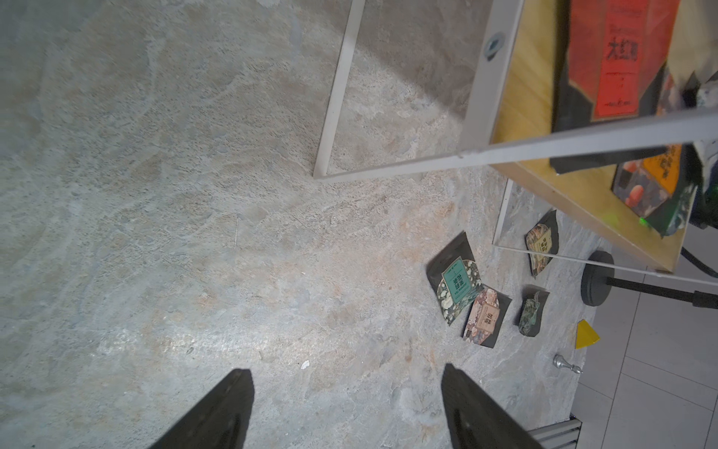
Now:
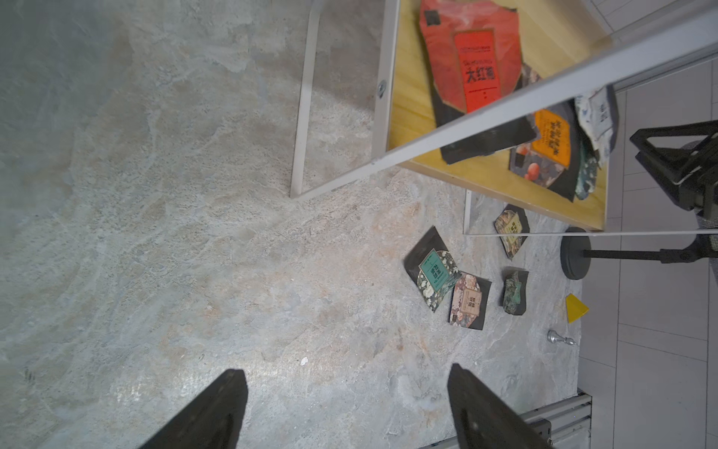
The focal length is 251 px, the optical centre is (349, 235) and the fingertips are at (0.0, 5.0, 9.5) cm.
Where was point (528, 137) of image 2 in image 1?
[650, 154]
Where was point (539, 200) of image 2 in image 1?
[630, 232]
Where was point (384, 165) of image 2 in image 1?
[476, 161]
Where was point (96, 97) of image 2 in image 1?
[80, 6]
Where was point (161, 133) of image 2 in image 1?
[163, 70]
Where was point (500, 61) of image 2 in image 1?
[648, 37]
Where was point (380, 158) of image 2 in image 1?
[477, 151]
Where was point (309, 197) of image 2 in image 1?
[335, 180]
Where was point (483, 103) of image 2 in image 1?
[618, 96]
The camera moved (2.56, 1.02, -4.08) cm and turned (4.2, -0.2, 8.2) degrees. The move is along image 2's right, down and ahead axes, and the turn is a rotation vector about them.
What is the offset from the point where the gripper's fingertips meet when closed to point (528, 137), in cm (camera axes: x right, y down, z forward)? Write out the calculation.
Match in image 1: (650, 154)
Lens distortion: small
Without the rotation = (650, 154) rotated by (-4.2, 0.2, -8.2) degrees = (631, 133)
Disparity in x = 631 - 528 = 103 px
Pixels from centre = 631 - 349 = 282 px
Depth = (focal length * move right - pixels from centre * move ahead) / disparity = (251 * 2.56 - 282 * (-4.08)) / 103 = (642.56 - (-1150.56)) / 103 = 1793.12 / 103 = 17.4 cm
Right of the camera ≈ 12.4 cm
Down from the camera ≈ -6.3 cm
Offset = (right, down, depth) - fingertips = (12.4, -6.3, 17.4) - (0.0, 5.0, 9.5) = (12.4, -11.3, 7.9) cm
Between the fingers? no
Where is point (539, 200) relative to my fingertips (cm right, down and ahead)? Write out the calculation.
Match in image 1: (630, 232)
Lens distortion: small
Without the rotation = (630, 232) rotated by (-4.2, 0.2, -8.2) degrees = (629, 210)
Disparity in x = 629 - 539 = 90 px
Pixels from centre = 629 - 349 = 280 px
Depth = (focal length * move right - pixels from centre * move ahead) / disparity = (251 * 2.56 - 280 * (-4.08)) / 90 = (642.56 - (-1142.4)) / 90 = 1784.96 / 90 = 19.8 cm
Right of the camera ≈ 15.0 cm
Down from the camera ≈ -2.6 cm
Offset = (right, down, depth) - fingertips = (15.0, -2.6, 19.8) - (0.0, 5.0, 9.5) = (15.0, -7.6, 10.3) cm
Between the fingers? no
